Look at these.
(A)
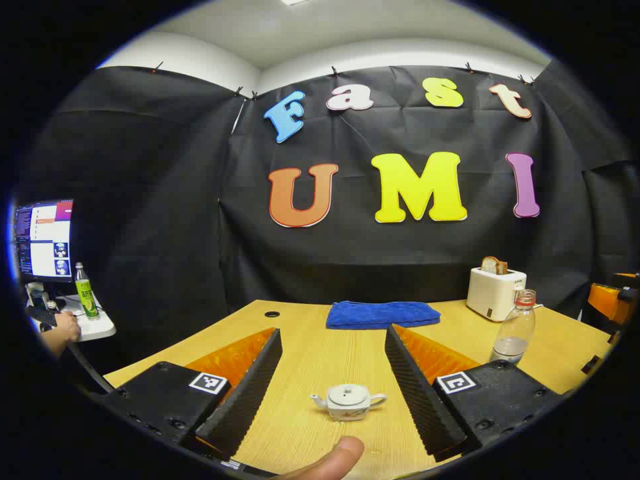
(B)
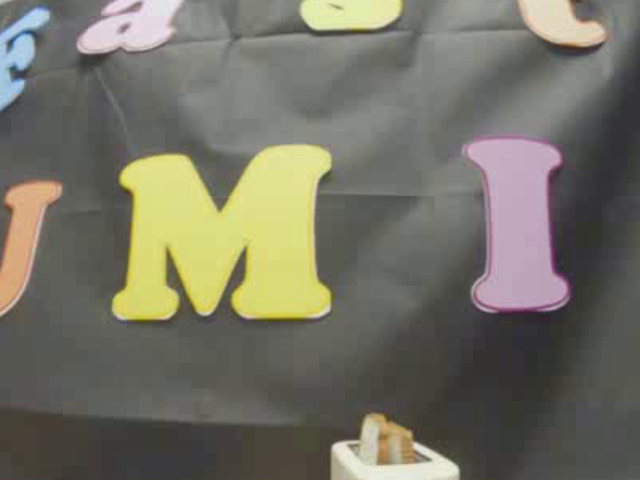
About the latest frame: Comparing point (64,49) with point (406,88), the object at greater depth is point (64,49).
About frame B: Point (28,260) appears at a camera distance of 84.0 centimetres.
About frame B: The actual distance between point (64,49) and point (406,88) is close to 79.0 centimetres.
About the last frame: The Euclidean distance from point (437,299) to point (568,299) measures 19.4 centimetres.
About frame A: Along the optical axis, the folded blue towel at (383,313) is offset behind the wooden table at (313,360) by 18.1 centimetres.
